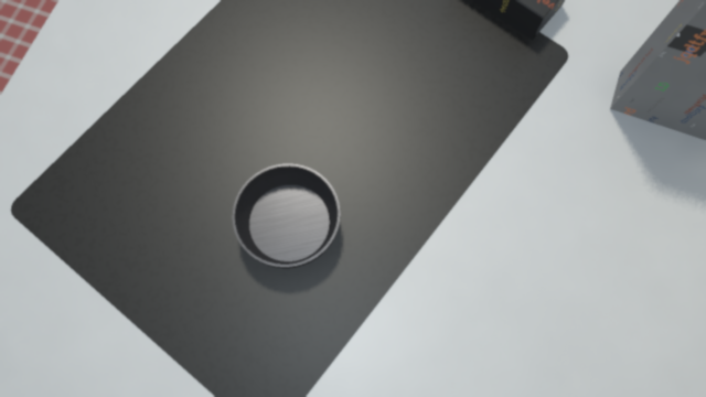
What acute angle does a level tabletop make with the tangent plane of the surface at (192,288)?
0°
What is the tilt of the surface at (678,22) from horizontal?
90°
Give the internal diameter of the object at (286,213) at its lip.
6 centimeters
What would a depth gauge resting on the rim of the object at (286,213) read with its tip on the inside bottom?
2 centimeters
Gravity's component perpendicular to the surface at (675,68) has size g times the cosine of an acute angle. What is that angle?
90°
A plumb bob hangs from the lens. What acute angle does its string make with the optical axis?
18°
